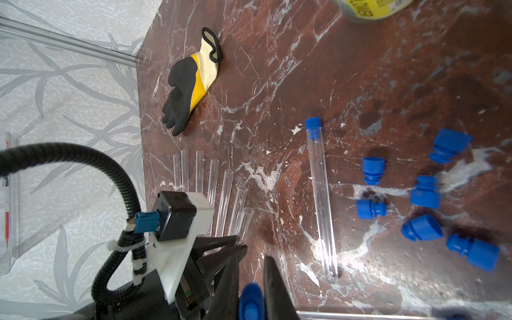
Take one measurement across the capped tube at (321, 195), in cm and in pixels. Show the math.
True size ≈ 16.4 cm
Edges: (312, 118), (331, 282)
Size in pixels = √((331 − 312)² + (282 − 118)²) = 165 px
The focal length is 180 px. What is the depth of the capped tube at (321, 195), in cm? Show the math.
Depth = focal length × true size ÷ size in pixels = 180 × 16.4 ÷ 165 = 17.9 cm
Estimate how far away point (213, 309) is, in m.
0.062
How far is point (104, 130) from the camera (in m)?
0.686
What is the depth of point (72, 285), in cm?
61.3
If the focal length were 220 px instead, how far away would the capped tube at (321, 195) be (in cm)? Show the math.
Depth = focal length × true size ÷ size in pixels = 220 × 16.4 ÷ 165 = 21.9 cm
